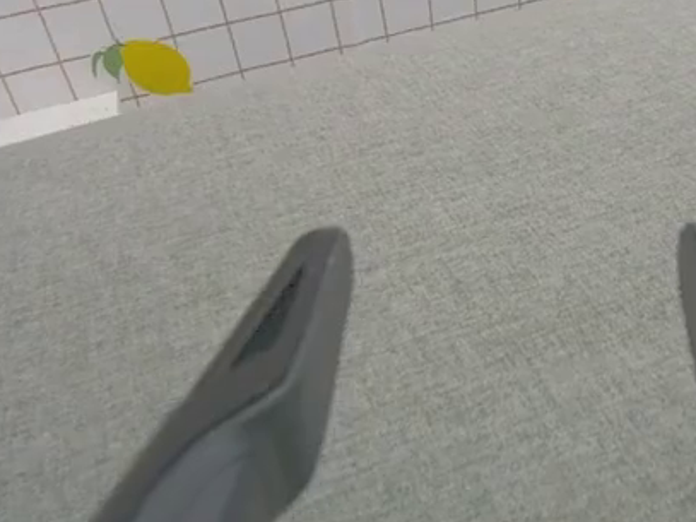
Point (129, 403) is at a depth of 7.1 inches.
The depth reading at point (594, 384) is 6.3 inches.
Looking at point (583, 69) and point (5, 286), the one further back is point (583, 69).
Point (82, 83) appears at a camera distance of 31.2 inches.
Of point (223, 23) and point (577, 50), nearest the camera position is point (577, 50).
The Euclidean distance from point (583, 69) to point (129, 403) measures 6.7 inches.
